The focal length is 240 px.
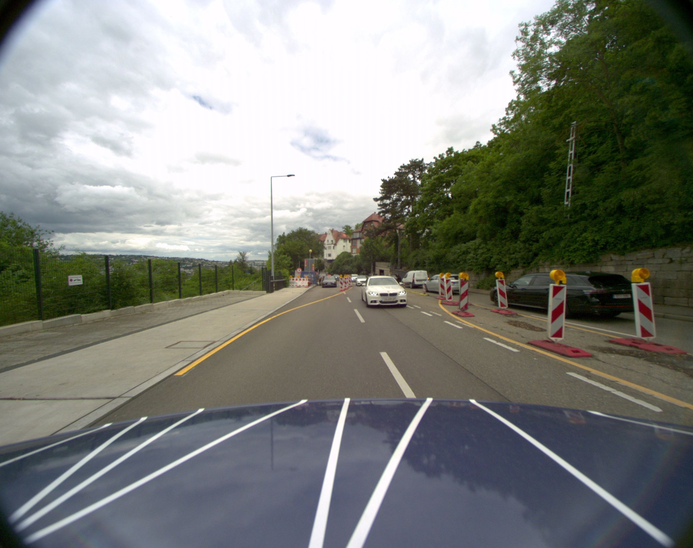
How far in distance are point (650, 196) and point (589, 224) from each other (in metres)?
2.03

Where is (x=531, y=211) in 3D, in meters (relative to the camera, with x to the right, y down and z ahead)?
(10.55, -3.76, 13.97)

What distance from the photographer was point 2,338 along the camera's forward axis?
586 cm

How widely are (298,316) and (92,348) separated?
5.88 meters

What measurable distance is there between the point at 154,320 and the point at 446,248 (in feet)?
82.7

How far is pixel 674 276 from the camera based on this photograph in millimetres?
8259

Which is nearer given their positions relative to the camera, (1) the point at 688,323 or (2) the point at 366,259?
(1) the point at 688,323

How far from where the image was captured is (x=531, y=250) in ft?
49.1

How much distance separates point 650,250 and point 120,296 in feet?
65.1

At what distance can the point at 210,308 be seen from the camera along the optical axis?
38.6 ft

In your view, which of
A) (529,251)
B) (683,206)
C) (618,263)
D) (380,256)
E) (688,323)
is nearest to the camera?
(688,323)

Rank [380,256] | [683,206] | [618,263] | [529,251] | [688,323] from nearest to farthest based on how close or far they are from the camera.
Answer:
[688,323] → [683,206] → [618,263] → [529,251] → [380,256]

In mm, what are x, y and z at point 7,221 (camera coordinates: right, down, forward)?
(-20200, -3295, 14429)

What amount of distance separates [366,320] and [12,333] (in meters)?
9.34

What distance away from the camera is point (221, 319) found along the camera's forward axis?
9096 millimetres

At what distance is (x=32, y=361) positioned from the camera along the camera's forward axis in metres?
4.72

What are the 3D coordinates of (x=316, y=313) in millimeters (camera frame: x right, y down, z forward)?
(-1360, 1596, 10590)

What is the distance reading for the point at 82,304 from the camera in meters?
7.98

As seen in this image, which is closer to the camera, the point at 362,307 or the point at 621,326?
the point at 621,326

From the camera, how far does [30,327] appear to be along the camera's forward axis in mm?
6485

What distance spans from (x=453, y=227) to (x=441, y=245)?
4211 mm

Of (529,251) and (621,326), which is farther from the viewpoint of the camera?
(529,251)

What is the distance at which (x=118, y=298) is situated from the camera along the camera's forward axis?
936 centimetres
